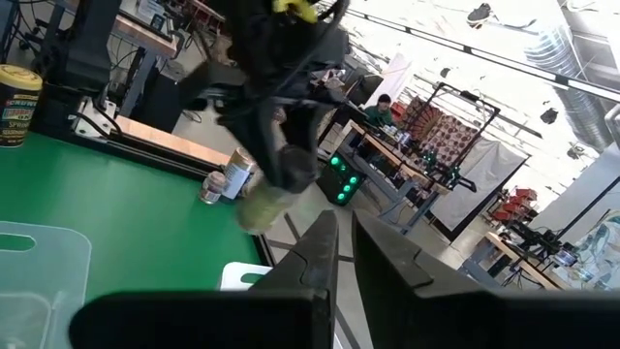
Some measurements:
* **viewer distance to pixel (151, 73):** 2.2 meters
* **lens-to-pixel (421, 182) distance:** 3.4 meters
* **distance from pixel (562, 111) to pixel (108, 162):** 5.3 meters
* **camera-to-pixel (108, 162) distance:** 0.6 meters
